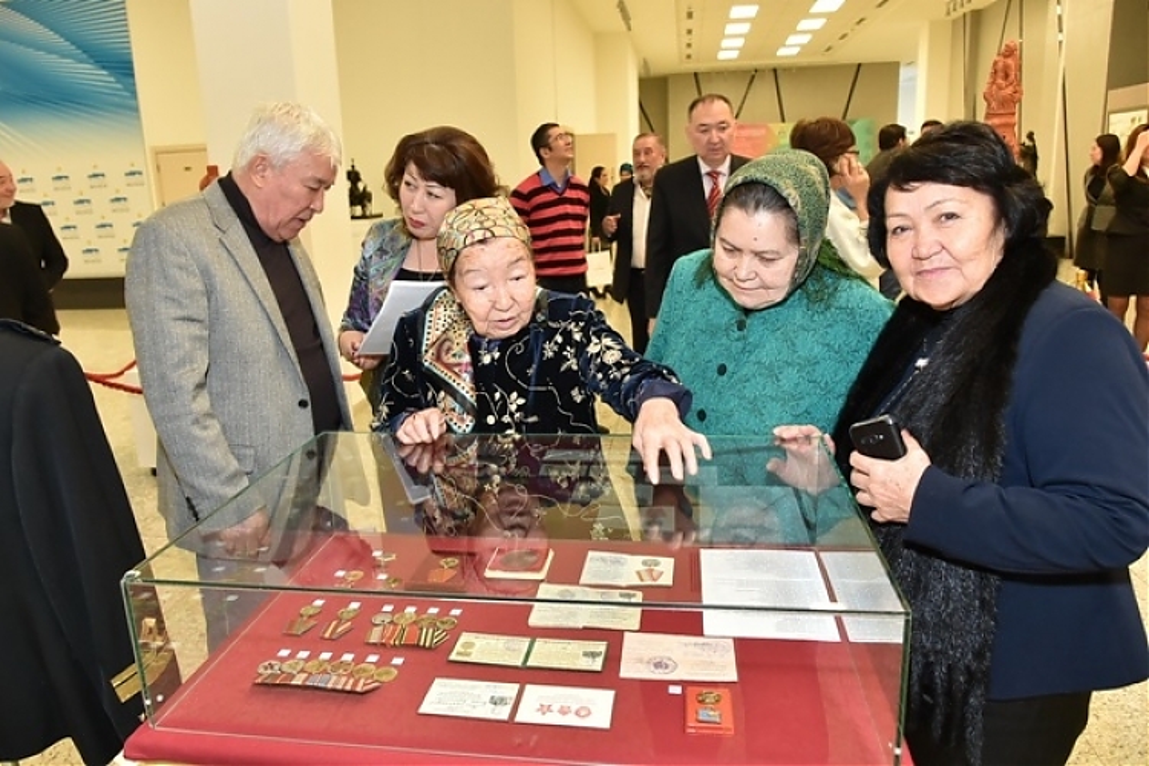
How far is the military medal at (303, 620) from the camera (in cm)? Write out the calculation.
Edge pixels: (318, 604), (291, 636)
Physical span ≈ 6.3 cm
Apparent span = √((318 − 291)² + (636 − 604)²) = 42 px
Focal length ≈ 860 px
Distance = focal length × physical span ÷ apparent span = 860 × 6.3 ÷ 42 = 129.0 cm
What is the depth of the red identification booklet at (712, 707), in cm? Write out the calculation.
Edge pixels: (684, 710), (732, 710)
Physical span ≈ 6.4 cm
Apparent span = 732 − 684 = 48 px
Distance = focal length × physical span ÷ apparent span = 860 × 6.4 ÷ 48 = 114.7 cm
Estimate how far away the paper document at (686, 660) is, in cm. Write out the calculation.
Edge pixels: (621, 655), (736, 662)
Physical span ≈ 16.2 cm
Apparent span = √((736 − 621)² + (662 − 655)²) = 115 px
Distance = focal length × physical span ÷ apparent span = 860 × 16.2 ÷ 115 = 121.1 cm
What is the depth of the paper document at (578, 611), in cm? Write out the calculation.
Edge pixels: (532, 606), (641, 614)
Physical span ≈ 14.9 cm
Apparent span = √((641 − 532)² + (614 − 606)²) = 109 px
Distance = focal length × physical span ÷ apparent span = 860 × 14.9 ÷ 109 = 117.6 cm
